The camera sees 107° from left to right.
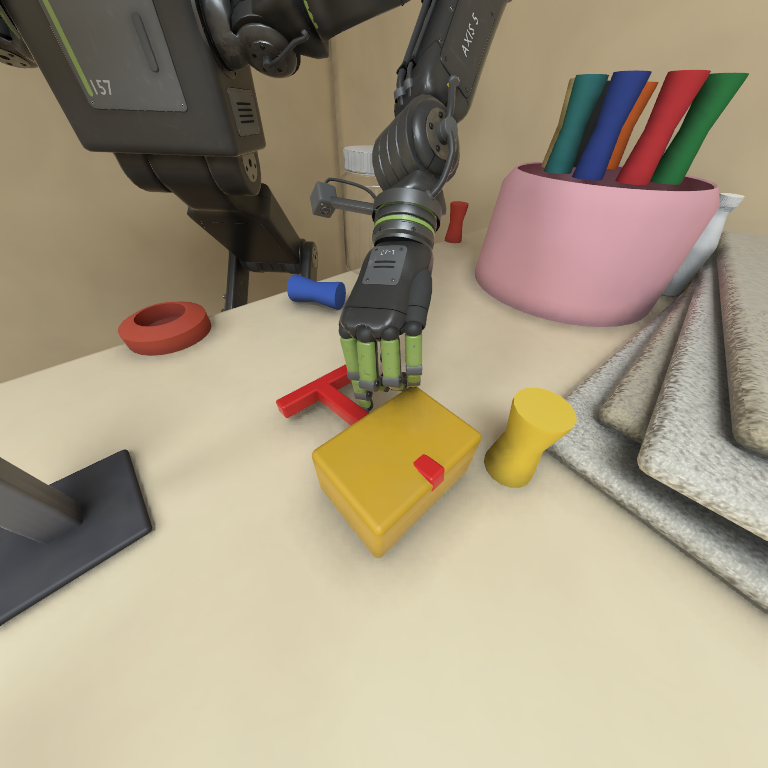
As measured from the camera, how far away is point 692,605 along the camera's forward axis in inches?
8.73

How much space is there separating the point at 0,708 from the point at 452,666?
0.286 meters

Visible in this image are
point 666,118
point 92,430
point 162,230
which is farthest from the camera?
point 162,230

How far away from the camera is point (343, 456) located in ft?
0.772

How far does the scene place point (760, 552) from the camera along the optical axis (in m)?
0.226

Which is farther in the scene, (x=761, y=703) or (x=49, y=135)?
(x=49, y=135)

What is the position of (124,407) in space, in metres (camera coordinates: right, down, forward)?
(-0.322, 0.029, 0.351)

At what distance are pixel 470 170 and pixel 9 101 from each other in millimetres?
1413

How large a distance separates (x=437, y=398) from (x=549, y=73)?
1035mm

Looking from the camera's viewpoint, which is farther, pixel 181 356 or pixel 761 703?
pixel 181 356

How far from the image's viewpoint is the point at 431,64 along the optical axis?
238 millimetres

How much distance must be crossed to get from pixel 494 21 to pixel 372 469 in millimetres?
435

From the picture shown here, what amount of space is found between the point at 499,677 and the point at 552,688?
34 millimetres

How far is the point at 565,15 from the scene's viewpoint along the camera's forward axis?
0.710 metres

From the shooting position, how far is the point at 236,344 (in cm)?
44.8

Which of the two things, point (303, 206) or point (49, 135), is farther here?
point (303, 206)

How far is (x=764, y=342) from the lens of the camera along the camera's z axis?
0.990 feet

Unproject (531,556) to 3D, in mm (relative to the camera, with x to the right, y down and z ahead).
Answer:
(127, 149, 243)

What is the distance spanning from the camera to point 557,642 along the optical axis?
20.4 centimetres

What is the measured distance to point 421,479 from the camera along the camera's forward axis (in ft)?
0.729

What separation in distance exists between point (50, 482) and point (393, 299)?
14.97 inches

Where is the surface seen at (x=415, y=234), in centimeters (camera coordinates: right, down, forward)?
(2.7, -13.0, 24.7)

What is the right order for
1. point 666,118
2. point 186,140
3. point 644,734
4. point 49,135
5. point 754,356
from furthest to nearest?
point 49,135 → point 186,140 → point 666,118 → point 754,356 → point 644,734
